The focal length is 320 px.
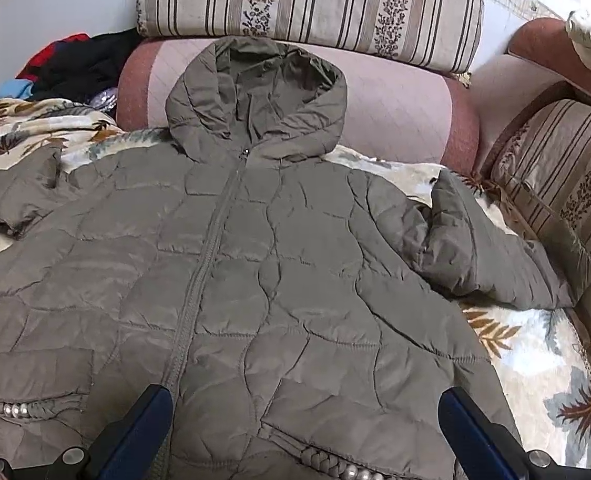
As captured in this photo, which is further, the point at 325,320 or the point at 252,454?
the point at 325,320

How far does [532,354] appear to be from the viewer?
0.294m

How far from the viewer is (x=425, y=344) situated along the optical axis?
24.6 centimetres

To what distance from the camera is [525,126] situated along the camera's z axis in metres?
0.559

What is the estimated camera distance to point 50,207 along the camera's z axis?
0.306m

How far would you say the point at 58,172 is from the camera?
383 millimetres

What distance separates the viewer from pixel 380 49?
60.5 centimetres

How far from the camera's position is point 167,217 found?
340mm

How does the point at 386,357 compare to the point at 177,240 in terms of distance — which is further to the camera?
the point at 177,240

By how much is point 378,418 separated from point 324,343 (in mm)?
72

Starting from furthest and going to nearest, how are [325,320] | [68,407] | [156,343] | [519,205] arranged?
[519,205]
[325,320]
[156,343]
[68,407]

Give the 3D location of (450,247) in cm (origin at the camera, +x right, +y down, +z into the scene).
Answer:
(16.4, 0.3, 31.6)

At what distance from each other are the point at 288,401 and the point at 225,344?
0.065 m

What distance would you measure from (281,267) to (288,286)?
0.088ft

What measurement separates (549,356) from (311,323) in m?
0.319

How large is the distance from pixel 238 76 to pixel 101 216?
337 millimetres

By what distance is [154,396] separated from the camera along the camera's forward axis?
89mm

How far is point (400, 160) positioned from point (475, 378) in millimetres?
526

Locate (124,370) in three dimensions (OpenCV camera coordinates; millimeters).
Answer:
(-121, 86, 190)

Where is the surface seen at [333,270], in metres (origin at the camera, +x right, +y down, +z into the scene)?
(0.037, 0.030, 0.315)

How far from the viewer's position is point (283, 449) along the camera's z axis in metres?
0.165

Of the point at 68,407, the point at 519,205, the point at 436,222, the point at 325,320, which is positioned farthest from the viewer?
the point at 519,205

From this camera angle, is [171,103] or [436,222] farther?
[171,103]
